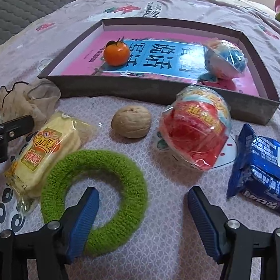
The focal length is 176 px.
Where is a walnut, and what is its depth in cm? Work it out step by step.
Location: (132, 121)
Endpoints: (112, 117), (150, 125)
Size in pixels = sqrt((150 - 112)**2 + (125 - 117)**2) = 39 px
Physical size ~ 3.3 cm
Depth = focal length * physical size / size in pixels = 176 * 3.3 / 39 = 14.9 cm
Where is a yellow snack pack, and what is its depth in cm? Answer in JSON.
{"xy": [46, 156], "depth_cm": 12.3}
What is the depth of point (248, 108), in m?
0.160
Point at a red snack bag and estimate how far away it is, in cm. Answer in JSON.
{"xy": [194, 130], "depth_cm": 11.0}
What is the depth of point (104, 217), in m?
0.112
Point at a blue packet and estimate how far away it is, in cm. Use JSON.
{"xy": [263, 170], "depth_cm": 10.8}
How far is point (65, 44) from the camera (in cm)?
29.8
